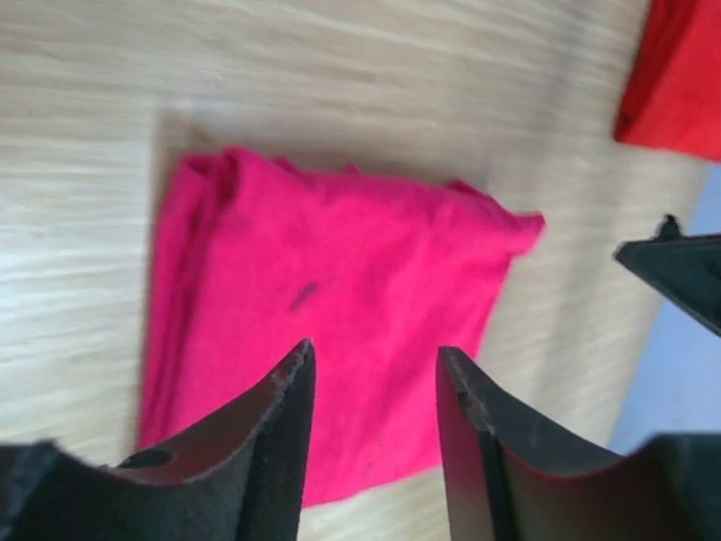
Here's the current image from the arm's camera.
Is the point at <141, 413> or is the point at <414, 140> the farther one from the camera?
The point at <414, 140>

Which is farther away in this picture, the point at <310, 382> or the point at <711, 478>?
The point at <310, 382>

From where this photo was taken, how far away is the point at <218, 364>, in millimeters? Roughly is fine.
About 269 millimetres

